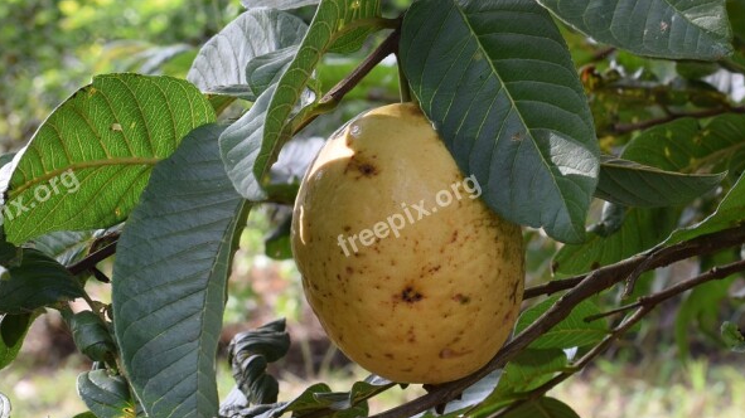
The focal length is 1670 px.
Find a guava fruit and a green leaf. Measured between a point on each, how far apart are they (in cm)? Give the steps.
Guava fruit: at (405, 251), depth ~ 55.1 cm
Green leaf: at (179, 290), depth ~ 52.4 cm
Gap in the image plane ~ 7.1 cm
Depth gap = 55.1 - 52.4 = 2.7 cm
Total distance = sqrt(gap in the image plane**2 + depth gap**2) = sqrt(7.1**2 + 2.7**2) = 7.6 cm
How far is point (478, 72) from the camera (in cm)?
54.4
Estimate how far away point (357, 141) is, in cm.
56.5
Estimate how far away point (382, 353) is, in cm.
56.7
